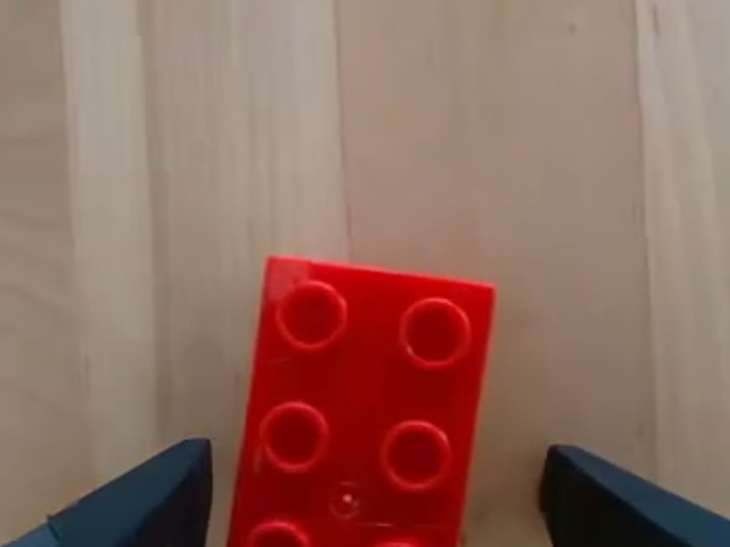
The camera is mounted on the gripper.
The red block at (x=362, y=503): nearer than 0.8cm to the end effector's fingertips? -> no
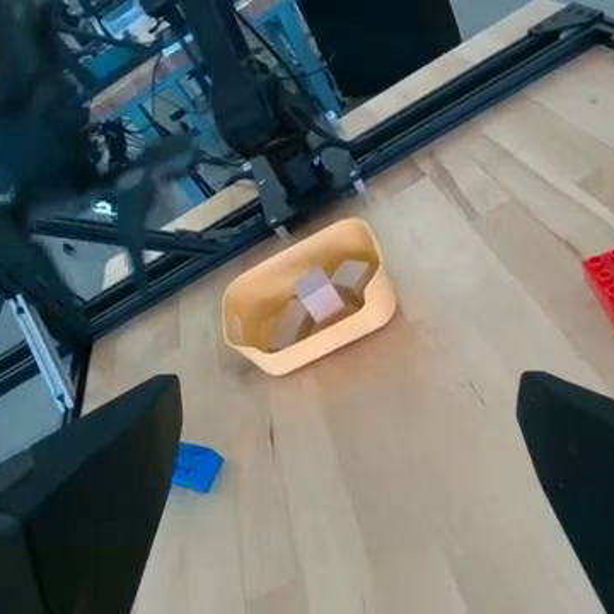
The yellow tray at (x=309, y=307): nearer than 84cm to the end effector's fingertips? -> yes
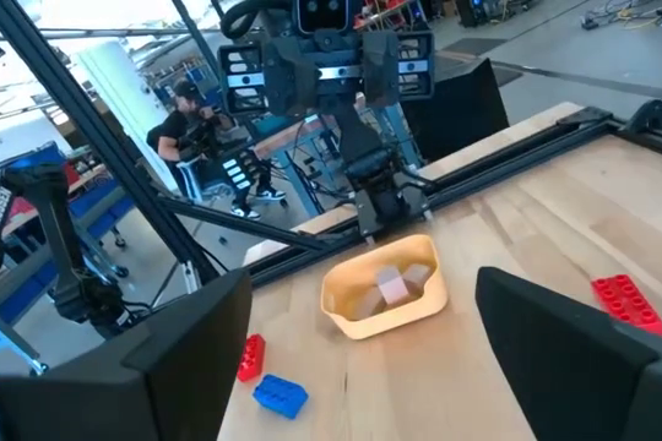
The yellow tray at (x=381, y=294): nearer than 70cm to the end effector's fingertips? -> yes
